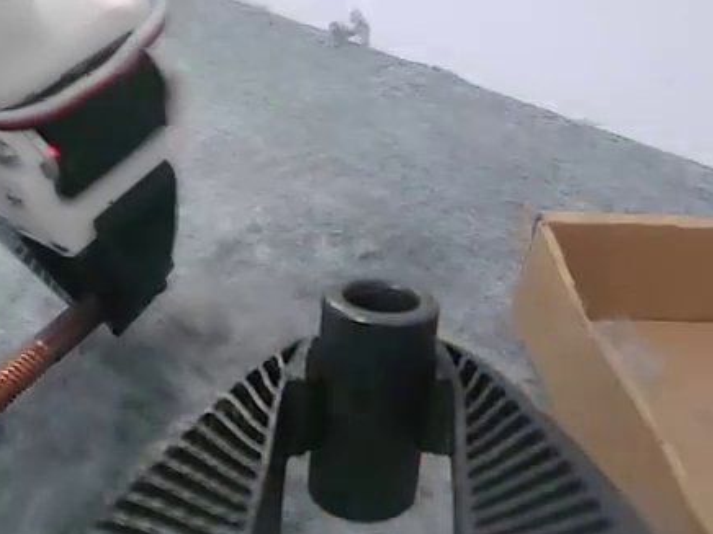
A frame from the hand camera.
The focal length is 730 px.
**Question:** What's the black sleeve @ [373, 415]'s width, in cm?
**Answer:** roughly 2.0 cm

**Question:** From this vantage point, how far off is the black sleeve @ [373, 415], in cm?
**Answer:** Around 11.1 cm.

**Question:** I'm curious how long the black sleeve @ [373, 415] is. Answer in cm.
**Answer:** 3.7 cm end to end.

